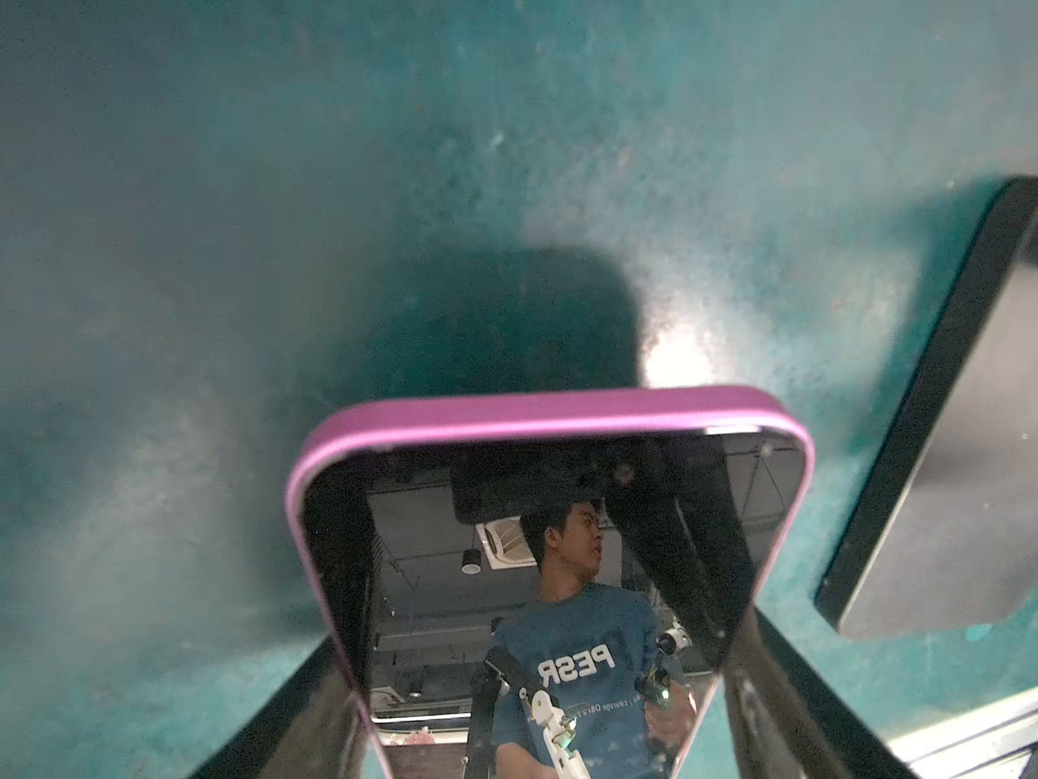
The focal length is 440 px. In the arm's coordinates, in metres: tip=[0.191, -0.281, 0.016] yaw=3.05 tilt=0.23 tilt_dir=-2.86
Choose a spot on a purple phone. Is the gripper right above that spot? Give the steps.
Purple phone: pixel (539, 544)
Going straight down, the gripper lands at: (544, 622)
Offset right in the image ≈ -0.004 m
Offset up in the image ≈ 0.036 m
Image right, in the arm's axes = (cos(yaw), sin(yaw)) = (cos(3.05), sin(3.05)) = (-0.996, 0.091)
Image up, in the arm's axes = (-sin(yaw), cos(yaw)) = (-0.091, -0.996)
Move = offset right × image right + offset up × image up = -0.004 × (-0.996, 0.091) + 0.036 × (-0.091, -0.996) = (0.001, -0.036) m
Target = tip + move = (0.191, -0.281) + (0.001, -0.036) = (0.192, -0.317) m
Distance to move = √(0.001² + (-0.036)²) = 0.036 m
Lined up (within 0.02 m)? 0.036 ≥ 0.02, so no
